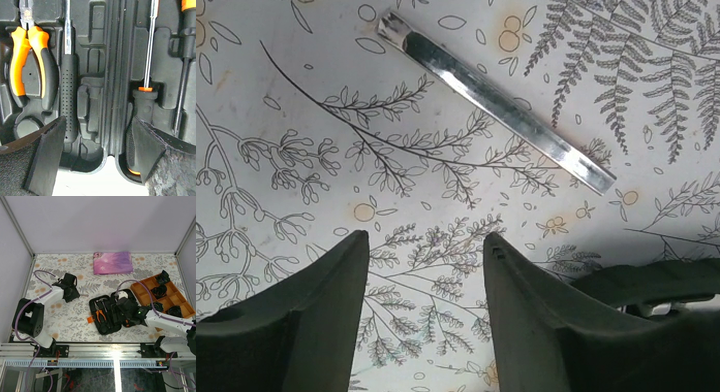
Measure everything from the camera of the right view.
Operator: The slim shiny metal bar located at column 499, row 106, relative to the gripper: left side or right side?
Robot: right
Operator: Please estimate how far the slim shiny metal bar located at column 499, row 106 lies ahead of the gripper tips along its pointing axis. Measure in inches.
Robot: 2.0
